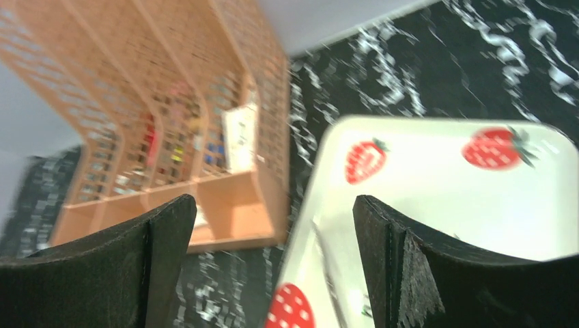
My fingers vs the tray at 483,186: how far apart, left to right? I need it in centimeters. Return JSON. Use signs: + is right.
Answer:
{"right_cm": 21.0}
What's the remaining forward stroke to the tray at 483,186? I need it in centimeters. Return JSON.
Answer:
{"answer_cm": 9.2}
